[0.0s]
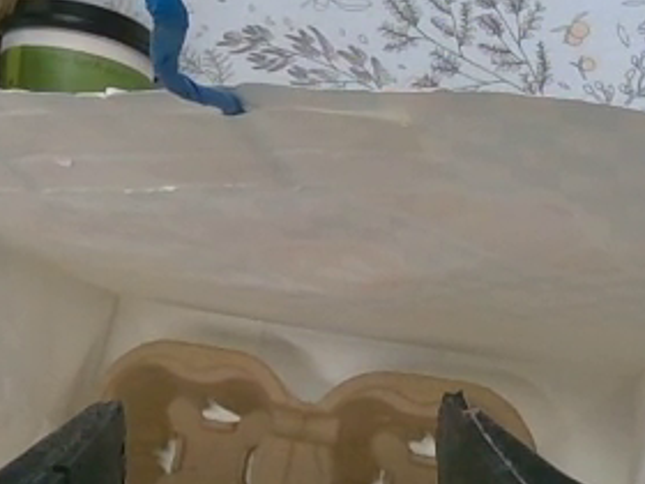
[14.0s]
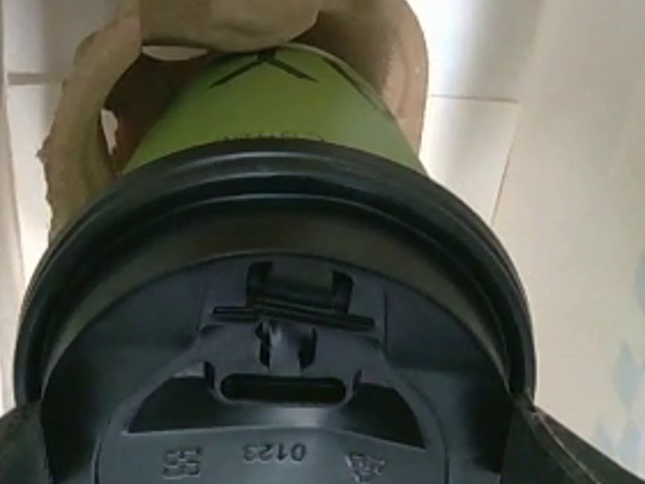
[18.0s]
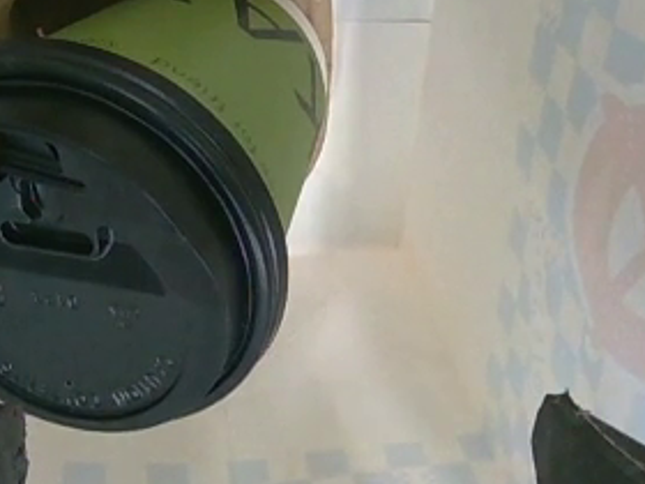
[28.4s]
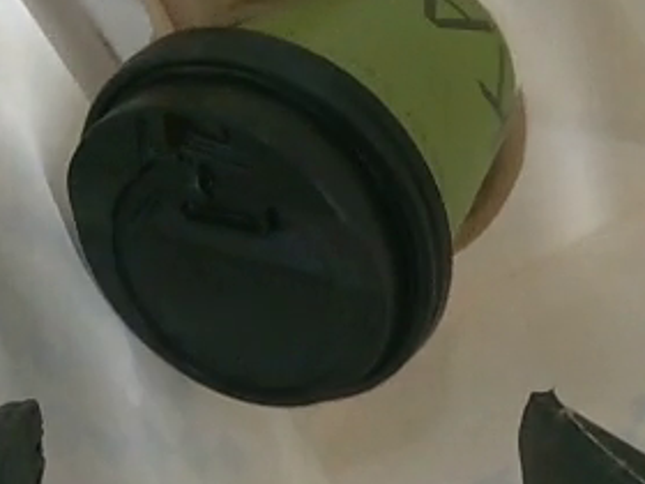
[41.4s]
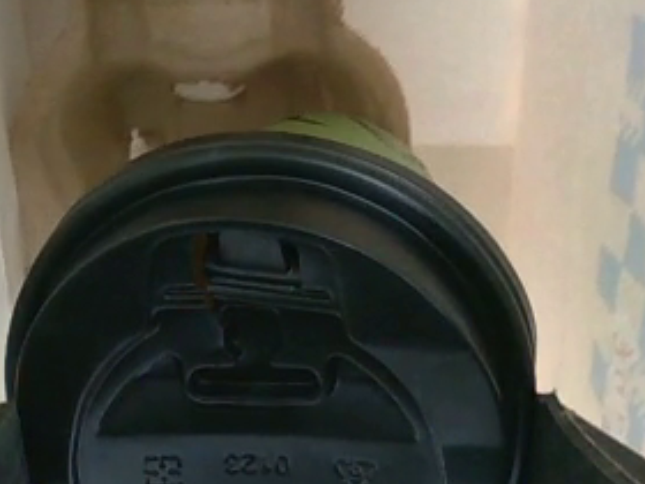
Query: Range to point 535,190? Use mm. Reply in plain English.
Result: The estimated depth of point 535,190 from the camera is 253 mm.
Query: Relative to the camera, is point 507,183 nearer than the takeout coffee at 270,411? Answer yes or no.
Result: No.
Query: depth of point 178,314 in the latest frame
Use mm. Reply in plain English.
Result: Relative to the camera, point 178,314 in the latest frame sits at a depth of 131 mm.
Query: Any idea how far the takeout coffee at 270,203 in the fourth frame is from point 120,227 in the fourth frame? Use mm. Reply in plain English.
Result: distance from the takeout coffee at 270,203 in the fourth frame to point 120,227 in the fourth frame is roughly 37 mm
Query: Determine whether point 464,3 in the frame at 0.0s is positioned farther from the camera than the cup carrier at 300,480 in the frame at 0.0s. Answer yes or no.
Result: Yes.
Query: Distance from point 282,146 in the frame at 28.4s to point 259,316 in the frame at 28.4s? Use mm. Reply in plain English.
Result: Point 259,316 in the frame at 28.4s and point 282,146 in the frame at 28.4s sit about 41 mm from each other.
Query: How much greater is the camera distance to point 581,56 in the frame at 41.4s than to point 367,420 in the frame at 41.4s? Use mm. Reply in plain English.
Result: Point 581,56 in the frame at 41.4s is farther from the camera than point 367,420 in the frame at 41.4s by 85 mm.
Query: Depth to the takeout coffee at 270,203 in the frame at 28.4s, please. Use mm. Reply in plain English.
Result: Judging by eye, the takeout coffee at 270,203 in the frame at 28.4s is 181 mm from the camera.
